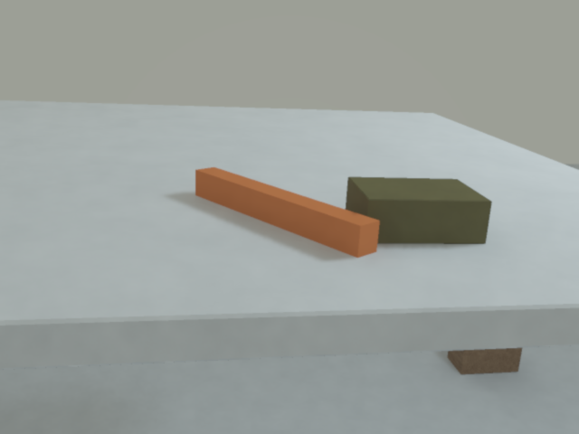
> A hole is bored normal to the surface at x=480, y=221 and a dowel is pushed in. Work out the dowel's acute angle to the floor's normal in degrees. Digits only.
90
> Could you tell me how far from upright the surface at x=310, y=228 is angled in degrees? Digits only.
0
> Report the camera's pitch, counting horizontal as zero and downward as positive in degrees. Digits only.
17
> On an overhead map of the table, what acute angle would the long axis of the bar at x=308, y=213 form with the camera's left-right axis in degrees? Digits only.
46
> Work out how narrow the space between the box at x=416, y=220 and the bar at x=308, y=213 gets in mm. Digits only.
6
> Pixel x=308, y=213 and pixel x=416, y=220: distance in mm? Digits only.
84
